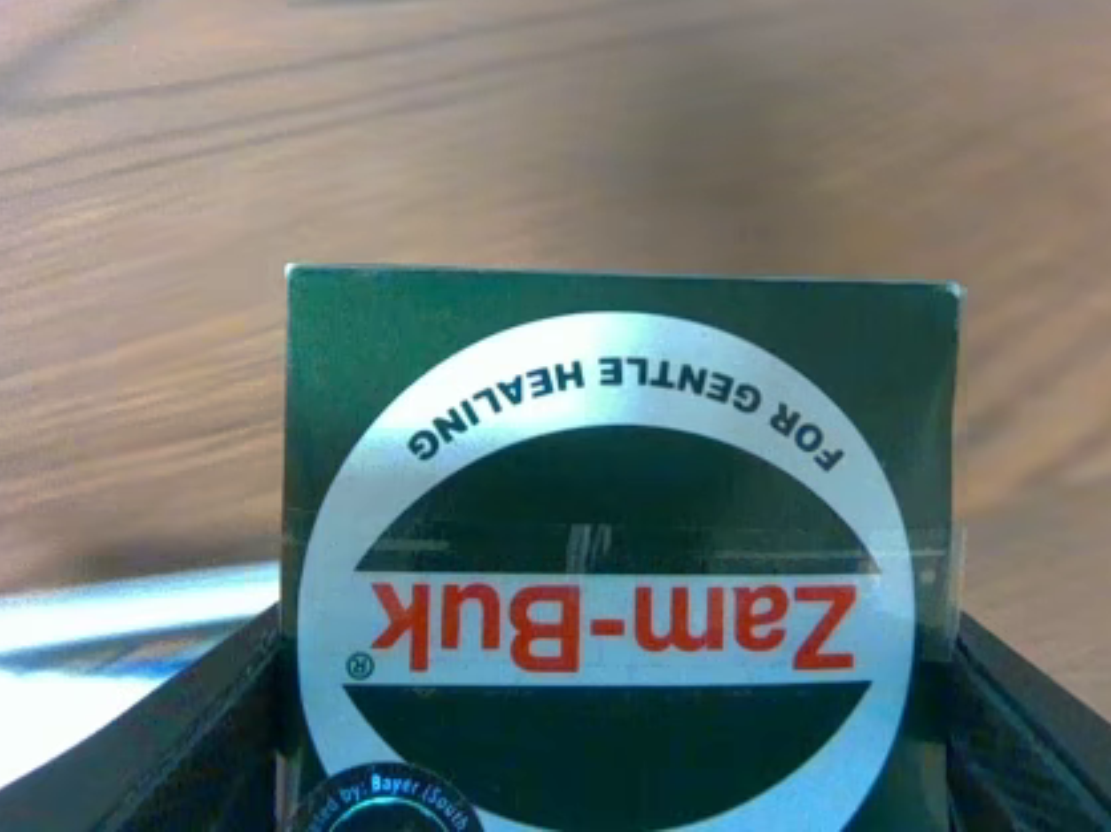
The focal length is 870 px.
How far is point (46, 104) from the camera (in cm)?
33.3
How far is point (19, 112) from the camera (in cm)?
33.3
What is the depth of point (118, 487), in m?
0.295
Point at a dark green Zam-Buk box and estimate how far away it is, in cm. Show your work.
Position in the image: (623, 610)
Endpoints: (286, 547), (953, 558)
Size in pixels = sqrt((953 - 286)**2 + (558 - 547)**2) = 667 px
Actual size ~ 6.2 cm
Distance = focal length * actual size / size in pixels = 870 * 6.2 / 667 = 8.1 cm
